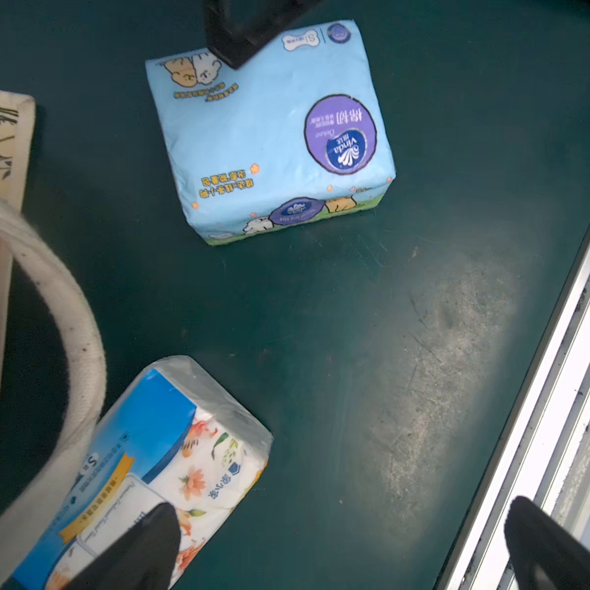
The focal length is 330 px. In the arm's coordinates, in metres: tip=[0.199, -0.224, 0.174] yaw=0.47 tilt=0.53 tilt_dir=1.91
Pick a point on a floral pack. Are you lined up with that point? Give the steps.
Floral pack: at (160, 460)
Going straight down, the gripper lands at: (325, 391)
Gap right in the image ~ -0.090 m
Gap up in the image ~ -0.020 m
Image right, in the arm's axes = (cos(yaw), sin(yaw)) = (cos(0.47), sin(0.47)) = (0.892, 0.453)
Image up, in the arm's axes = (-sin(yaw), cos(yaw)) = (-0.453, 0.892)
Move = gap right * image right + gap up * image up = -0.090 * (0.892, 0.453) + (-0.020) * (-0.453, 0.892) = (-0.071, -0.059) m
Goal = tip + move = (0.199, -0.224) + (-0.071, -0.059) = (0.128, -0.283) m
Distance to move = sqrt((-0.071)**2 + (-0.059)**2) = 0.092 m
Lined up (within 0.02 m)? 0.092 >= 0.02, so no
